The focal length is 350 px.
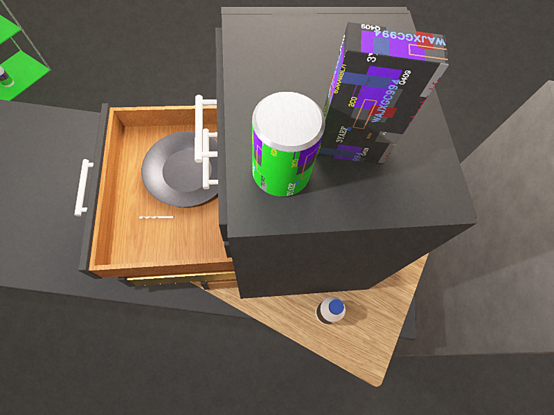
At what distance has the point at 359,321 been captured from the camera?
0.824 metres

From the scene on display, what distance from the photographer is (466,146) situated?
219.9cm

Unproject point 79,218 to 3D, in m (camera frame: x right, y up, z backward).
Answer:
(-0.495, -0.029, -0.882)

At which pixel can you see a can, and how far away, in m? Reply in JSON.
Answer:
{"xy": [285, 142], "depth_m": 0.339}

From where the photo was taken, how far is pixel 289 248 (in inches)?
18.68

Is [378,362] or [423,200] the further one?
[378,362]

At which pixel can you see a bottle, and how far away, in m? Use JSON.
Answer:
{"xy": [330, 310], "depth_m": 0.723}

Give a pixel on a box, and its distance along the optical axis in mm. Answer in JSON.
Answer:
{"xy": [378, 89], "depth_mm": 343}

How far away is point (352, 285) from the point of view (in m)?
0.783

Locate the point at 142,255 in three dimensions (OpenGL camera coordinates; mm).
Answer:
(-253, -90, -659)

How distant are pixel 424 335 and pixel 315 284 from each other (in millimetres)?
620

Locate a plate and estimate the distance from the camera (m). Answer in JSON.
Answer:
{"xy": [179, 171], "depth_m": 0.730}

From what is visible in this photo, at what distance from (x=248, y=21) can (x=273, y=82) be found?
0.130 meters

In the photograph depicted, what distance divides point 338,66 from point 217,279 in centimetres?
51.6

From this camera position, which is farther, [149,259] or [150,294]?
[150,294]

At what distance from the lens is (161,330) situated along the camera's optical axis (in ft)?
5.453

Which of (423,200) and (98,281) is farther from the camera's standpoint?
(98,281)

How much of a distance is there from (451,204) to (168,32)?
8.262 feet

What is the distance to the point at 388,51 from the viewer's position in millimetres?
309

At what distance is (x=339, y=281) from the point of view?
731 millimetres

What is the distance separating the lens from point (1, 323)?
163.3cm
